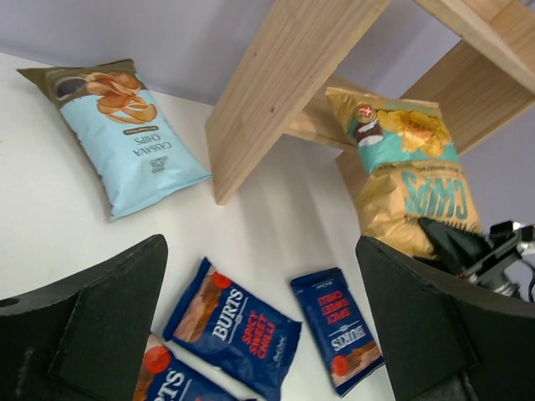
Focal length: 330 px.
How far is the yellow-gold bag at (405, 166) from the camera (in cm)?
45.6
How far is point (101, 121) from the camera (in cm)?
45.9
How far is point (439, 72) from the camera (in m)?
0.66
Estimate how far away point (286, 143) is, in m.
0.81
